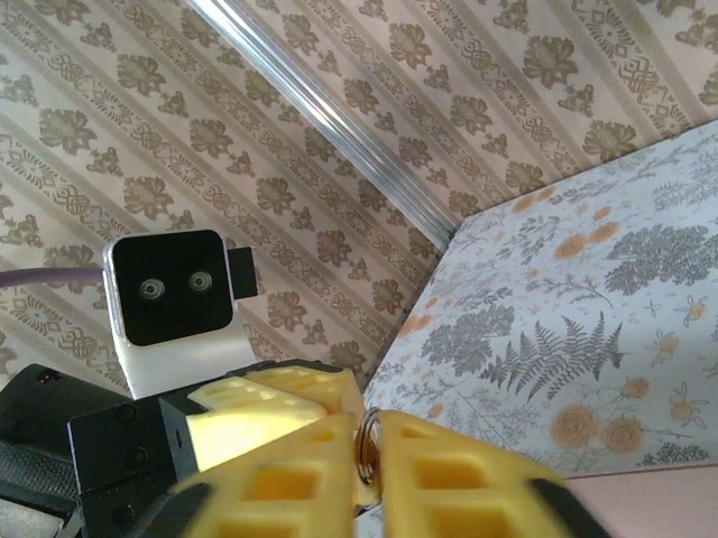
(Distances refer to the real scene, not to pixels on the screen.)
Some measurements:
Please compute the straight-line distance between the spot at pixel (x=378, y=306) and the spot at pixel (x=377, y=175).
246 millimeters

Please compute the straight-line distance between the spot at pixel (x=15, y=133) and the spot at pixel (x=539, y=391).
713 millimeters

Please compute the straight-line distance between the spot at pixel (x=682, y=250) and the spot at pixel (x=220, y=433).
437 millimeters

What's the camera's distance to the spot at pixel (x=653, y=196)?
469 millimeters

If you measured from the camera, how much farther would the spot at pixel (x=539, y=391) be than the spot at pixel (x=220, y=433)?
302 millimeters

